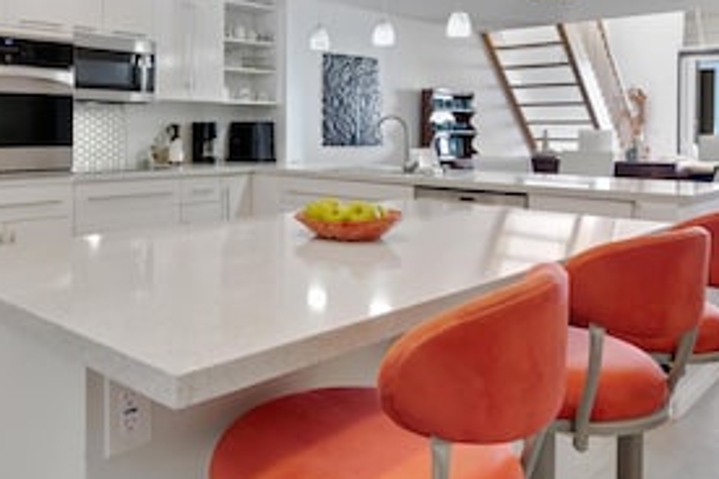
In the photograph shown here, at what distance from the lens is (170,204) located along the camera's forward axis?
4129mm

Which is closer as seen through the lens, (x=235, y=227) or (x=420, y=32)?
(x=235, y=227)

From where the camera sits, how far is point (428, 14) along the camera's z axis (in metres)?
6.96

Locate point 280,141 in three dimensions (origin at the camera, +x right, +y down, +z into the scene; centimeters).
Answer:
(-66, -79, 523)

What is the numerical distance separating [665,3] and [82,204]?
6.03 m

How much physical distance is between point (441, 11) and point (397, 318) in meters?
6.30

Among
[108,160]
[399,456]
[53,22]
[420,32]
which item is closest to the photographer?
[399,456]

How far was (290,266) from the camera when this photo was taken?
4.91 ft

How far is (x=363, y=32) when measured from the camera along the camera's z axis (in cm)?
632

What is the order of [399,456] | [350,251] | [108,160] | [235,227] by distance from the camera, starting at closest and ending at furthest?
[399,456] < [350,251] < [235,227] < [108,160]

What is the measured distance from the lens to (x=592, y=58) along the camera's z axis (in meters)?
9.66

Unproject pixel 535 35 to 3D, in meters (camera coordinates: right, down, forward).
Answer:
(2.05, -2.57, 8.67)

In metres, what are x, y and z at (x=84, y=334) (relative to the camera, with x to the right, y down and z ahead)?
(-0.39, 0.14, 0.89)

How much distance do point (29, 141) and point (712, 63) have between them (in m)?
11.9

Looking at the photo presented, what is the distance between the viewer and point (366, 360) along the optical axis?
1.58m

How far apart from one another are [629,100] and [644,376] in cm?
1105

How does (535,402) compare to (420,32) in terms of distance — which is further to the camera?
(420,32)

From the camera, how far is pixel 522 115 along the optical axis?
31.6 feet

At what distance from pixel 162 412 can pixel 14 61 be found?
2.84 metres

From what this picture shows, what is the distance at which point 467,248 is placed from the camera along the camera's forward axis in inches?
72.9

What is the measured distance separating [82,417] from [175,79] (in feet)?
12.2

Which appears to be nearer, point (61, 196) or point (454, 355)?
point (454, 355)

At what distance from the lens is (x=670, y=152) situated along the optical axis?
12.5 metres
